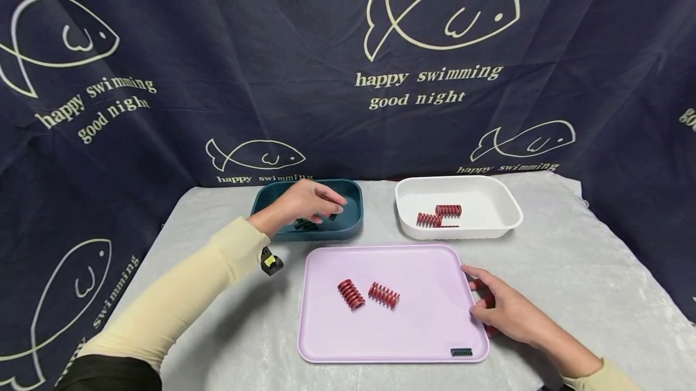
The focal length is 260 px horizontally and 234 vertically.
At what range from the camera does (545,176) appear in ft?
2.164

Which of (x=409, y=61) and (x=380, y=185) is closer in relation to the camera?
(x=409, y=61)

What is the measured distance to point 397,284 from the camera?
0.482 meters

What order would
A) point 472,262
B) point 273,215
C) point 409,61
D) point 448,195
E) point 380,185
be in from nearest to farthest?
point 273,215
point 409,61
point 472,262
point 448,195
point 380,185

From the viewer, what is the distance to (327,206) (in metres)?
0.440

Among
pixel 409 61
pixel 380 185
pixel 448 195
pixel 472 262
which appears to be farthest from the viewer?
pixel 380 185

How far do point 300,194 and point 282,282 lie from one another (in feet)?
0.723

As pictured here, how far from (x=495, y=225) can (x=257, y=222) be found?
0.488 meters

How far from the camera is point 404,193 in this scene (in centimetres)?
60.9

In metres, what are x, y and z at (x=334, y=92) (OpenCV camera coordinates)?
(-0.014, -0.208, 0.468)

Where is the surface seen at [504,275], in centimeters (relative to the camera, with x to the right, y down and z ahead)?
(31.0, 17.0, 48.6)

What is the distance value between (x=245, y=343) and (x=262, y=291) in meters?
0.097

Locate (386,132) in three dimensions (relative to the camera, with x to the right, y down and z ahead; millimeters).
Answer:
(94, -149, 543)

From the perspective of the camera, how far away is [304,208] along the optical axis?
1.329 ft

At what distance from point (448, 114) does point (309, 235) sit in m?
0.395

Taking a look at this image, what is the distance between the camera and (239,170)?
66.4 centimetres

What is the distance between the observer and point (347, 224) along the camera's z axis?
601 mm

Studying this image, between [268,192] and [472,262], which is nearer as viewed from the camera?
[472,262]

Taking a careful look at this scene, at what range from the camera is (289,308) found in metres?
0.467

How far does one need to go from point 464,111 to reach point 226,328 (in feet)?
2.099

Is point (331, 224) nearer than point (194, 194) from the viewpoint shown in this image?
Yes

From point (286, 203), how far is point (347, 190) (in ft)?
0.844

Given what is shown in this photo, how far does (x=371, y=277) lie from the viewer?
49.4 cm
